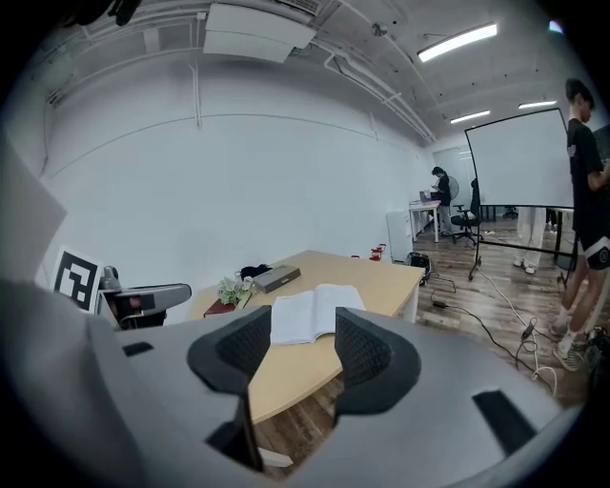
**Question:** How far back from the spot at pixel <322, 126> is the spot at pixel <394, 195> along the optical axis in meters? Answer in a sentence.
**Answer:** It's 0.91 m deeper.

**Question:** Any idea how far the spot at pixel <362, 296> is from the spot at pixel <254, 358> in meters? Tell me briefly.
**Answer:** Close to 0.52 m.

**Question:** Estimate how far from the lens the spot at pixel <254, 358> is. Use meters. Tell me briefly.
**Answer:** 0.07 m.

**Question:** Tell me by how much the spot at pixel <323, 247> is farther from the camera than the spot at pixel <362, 296>. Use meters. Answer in a sentence.
**Answer:** The spot at pixel <323, 247> is 1.02 m farther back.

**Question:** which one closer to camera, the spot at pixel <399, 138> or the spot at pixel <397, 241>? Answer in a sentence.
**Answer:** I'd say the spot at pixel <397, 241>.

**Question:** What is the direct line distance between the spot at pixel <397, 241> and the spot at pixel <394, 195> in meters? Answer in a sentence.
**Answer:** That's roughly 0.89 m.

**Question:** distance from the spot at pixel <399, 138> to the spot at pixel <323, 247> in meters? Answer in a sentence.
**Answer:** The distance is about 3.56 m.

